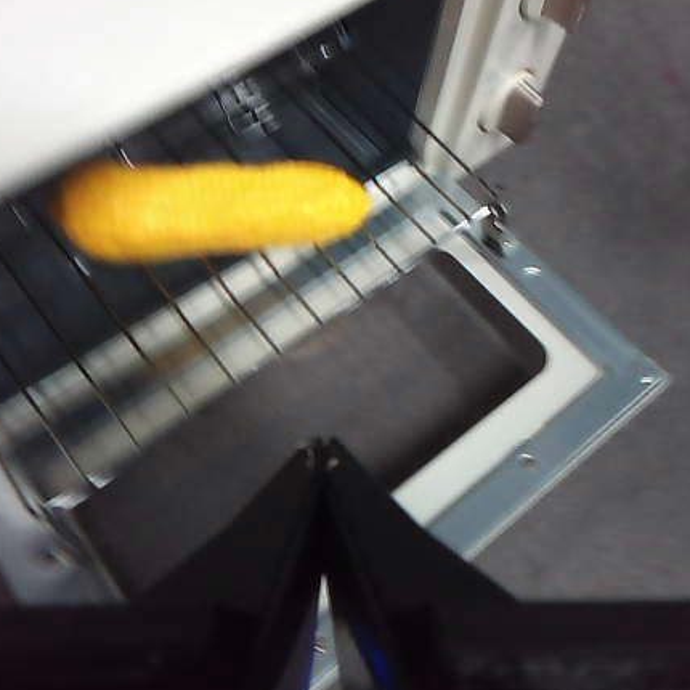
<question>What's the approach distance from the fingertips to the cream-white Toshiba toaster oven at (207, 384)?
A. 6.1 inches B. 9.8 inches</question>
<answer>B</answer>
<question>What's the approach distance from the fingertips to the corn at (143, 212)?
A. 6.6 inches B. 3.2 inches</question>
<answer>A</answer>
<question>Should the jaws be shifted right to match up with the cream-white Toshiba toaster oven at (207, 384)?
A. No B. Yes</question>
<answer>A</answer>
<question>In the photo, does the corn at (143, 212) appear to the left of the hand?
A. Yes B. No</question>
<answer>A</answer>
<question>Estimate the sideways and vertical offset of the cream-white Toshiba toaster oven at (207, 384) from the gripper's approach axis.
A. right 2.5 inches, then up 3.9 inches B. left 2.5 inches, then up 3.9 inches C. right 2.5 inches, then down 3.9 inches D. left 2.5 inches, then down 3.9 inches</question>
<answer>D</answer>
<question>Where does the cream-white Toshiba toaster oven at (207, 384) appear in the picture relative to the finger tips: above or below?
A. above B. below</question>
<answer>A</answer>
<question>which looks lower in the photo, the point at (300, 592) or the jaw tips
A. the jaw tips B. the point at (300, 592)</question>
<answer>B</answer>
